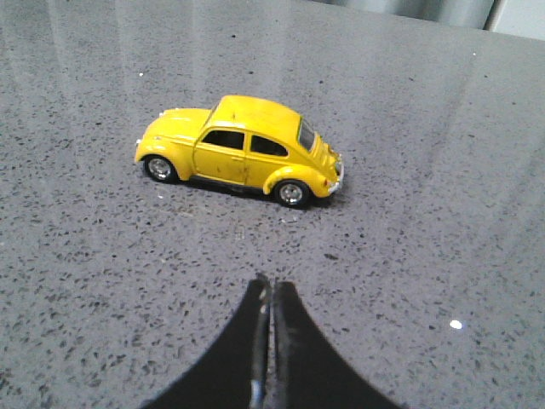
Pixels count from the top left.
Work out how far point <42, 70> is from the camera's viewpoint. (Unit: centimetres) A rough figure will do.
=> 30 centimetres
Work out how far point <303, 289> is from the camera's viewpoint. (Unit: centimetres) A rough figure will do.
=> 17 centimetres
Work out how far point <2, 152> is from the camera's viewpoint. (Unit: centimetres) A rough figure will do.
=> 22 centimetres
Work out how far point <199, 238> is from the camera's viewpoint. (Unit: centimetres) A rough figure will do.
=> 19 centimetres
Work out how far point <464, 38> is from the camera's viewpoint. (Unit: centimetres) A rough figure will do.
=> 51 centimetres
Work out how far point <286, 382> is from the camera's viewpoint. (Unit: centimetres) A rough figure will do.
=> 7 centimetres
